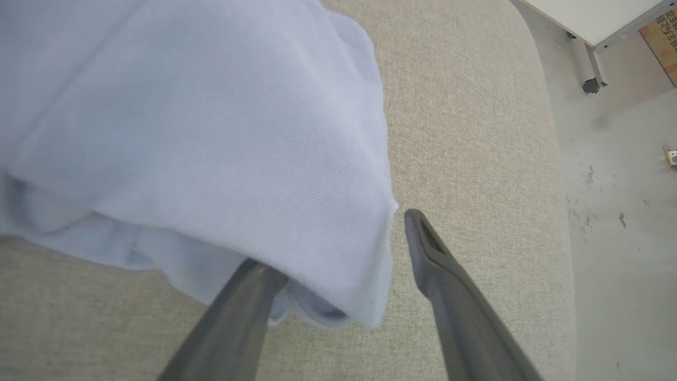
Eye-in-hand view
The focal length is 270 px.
### Distance of the point at x=478, y=23 from the lens (inches)? Number only.
10.0

### Distance of the point at x=455, y=129 from the lens (inches)? Number only.
7.8

### Distance of the point at x=89, y=241 from the lens (inches)? Number only.
3.9

### Distance of the point at x=397, y=274 from the lens (inches)? Number only.
6.0

### Distance of the point at x=196, y=162 from the lens (inches)? Number only.
3.5

### Distance of the point at x=396, y=103 from the lens (inches)? Number only.
7.0

### Give me the range from the camera to the point at x=506, y=244. Measure in inches. Number only.
7.6

### Estimate the true distance between the point at x=478, y=23 and the point at x=89, y=241. Measure in inches. Number only.
13.1

